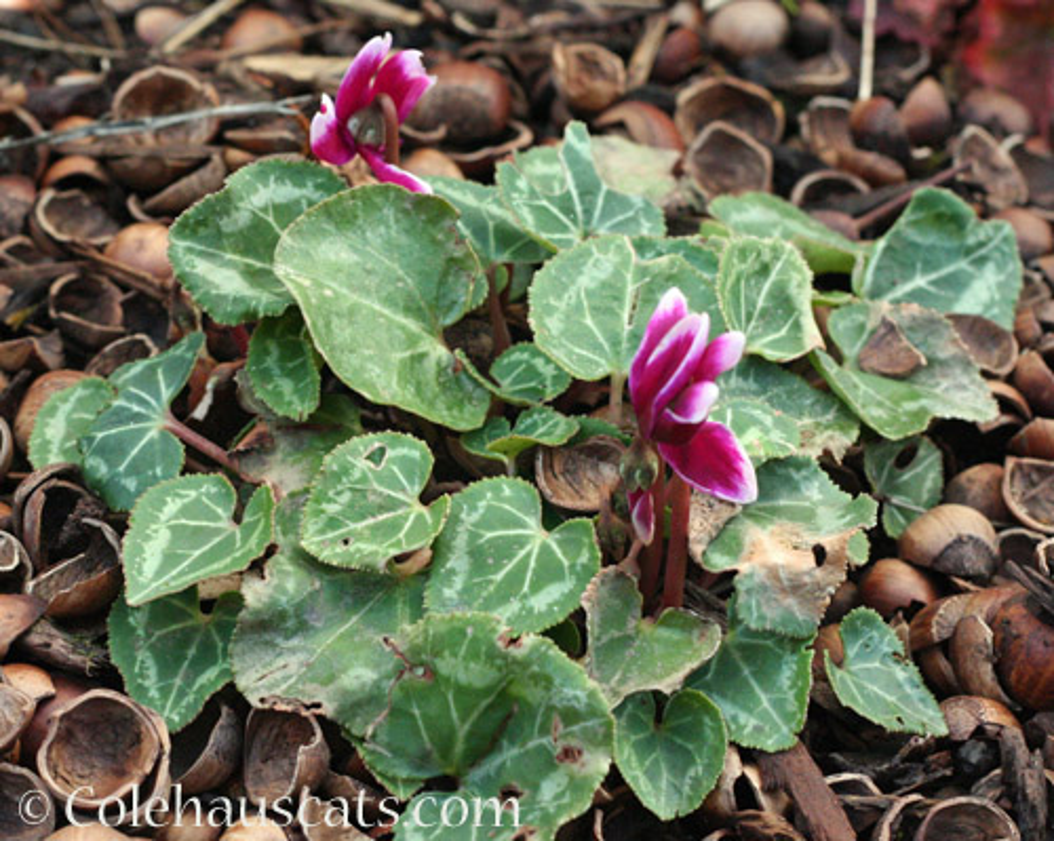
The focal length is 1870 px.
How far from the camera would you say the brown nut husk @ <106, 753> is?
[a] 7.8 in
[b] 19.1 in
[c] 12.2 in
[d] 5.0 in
[c]
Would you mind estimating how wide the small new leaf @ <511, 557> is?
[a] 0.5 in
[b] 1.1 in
[b]
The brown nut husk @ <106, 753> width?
0.8 in.
